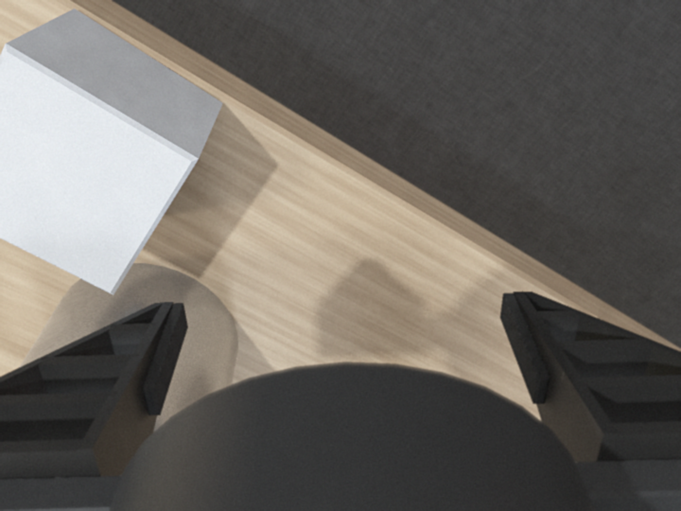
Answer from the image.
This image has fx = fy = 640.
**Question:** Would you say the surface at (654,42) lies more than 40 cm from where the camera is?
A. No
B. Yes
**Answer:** B. Yes

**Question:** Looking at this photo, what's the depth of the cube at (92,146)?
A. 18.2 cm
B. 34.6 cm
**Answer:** A. 18.2 cm

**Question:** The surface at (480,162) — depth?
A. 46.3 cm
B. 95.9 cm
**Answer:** B. 95.9 cm

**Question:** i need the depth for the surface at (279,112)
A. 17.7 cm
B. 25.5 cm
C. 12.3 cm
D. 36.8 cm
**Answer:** B. 25.5 cm

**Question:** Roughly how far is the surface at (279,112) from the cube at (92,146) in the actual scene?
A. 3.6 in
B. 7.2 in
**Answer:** A. 3.6 in

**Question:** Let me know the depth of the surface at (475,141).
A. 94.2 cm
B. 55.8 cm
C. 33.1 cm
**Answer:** A. 94.2 cm

